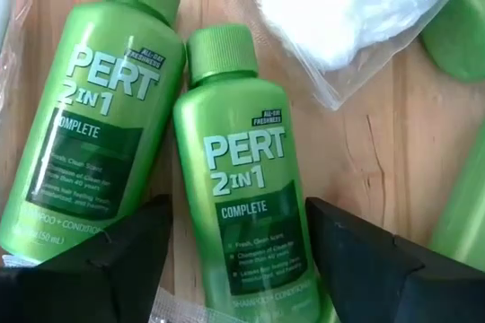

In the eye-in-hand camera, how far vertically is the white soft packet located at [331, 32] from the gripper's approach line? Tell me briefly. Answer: About 6.3 centimetres up.
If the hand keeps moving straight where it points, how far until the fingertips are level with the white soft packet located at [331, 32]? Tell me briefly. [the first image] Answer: Something like 0.6 centimetres.
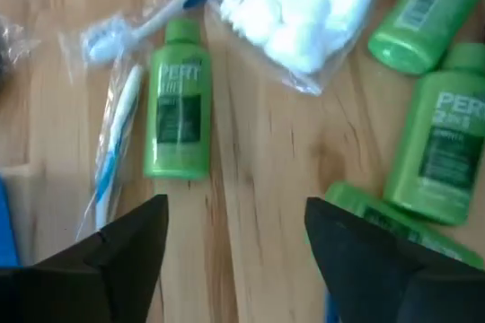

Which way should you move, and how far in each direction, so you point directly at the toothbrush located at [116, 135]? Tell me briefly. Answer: Just 7.4 centimetres to the left and 0.8 centimetres up.
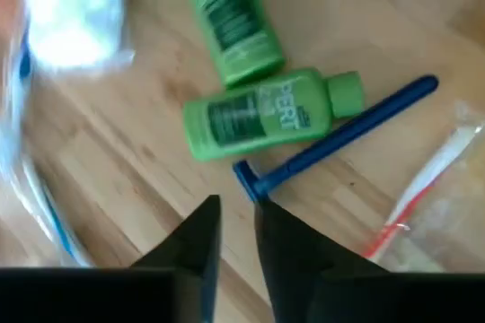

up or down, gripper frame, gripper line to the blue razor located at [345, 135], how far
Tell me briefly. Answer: Approximately 1.5 centimetres up.
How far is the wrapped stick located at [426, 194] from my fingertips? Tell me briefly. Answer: Around 11.6 centimetres to the wrapped stick located at [426, 194].
